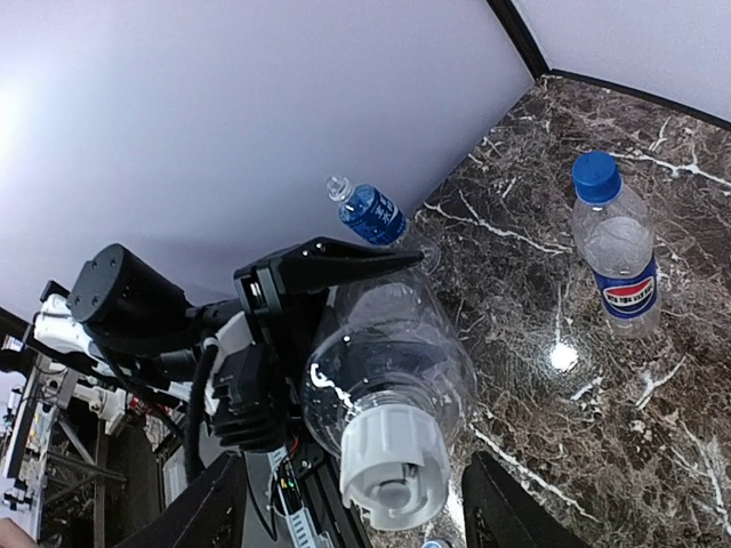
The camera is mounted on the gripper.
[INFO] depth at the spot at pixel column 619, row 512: 26cm
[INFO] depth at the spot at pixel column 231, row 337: 20cm
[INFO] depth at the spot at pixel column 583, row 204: 22cm
